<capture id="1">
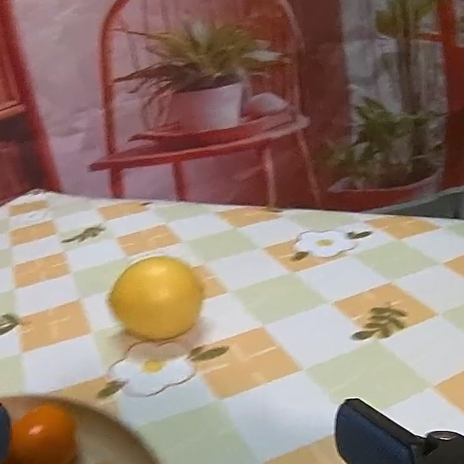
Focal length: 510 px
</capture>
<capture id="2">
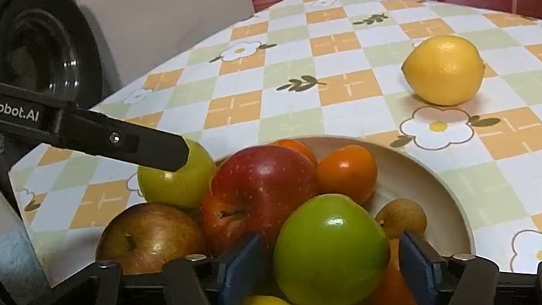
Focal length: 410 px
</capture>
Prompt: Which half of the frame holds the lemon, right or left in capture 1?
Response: Left.

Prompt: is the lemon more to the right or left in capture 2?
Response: Right.

